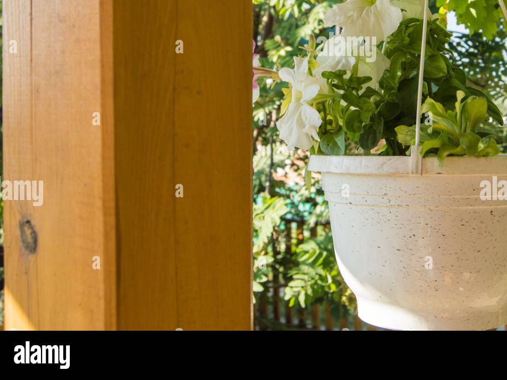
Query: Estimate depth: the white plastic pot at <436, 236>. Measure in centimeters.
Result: It's 105.2 cm away.
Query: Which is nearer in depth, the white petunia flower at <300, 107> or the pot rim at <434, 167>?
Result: The pot rim is in front.
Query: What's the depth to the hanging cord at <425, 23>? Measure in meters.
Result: Roughly 1.073 m from the viewpoint.
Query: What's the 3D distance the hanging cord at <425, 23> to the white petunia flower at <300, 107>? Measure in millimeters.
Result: I get 192 mm.
